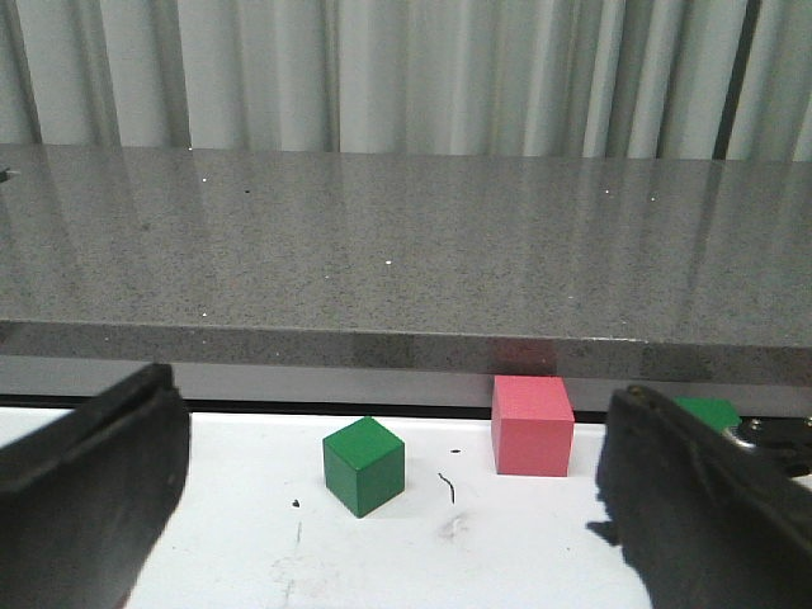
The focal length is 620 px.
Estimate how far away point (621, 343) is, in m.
0.553
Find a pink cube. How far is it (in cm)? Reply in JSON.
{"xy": [530, 412], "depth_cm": 51.1}
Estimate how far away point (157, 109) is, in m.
1.136
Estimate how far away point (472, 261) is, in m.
0.702
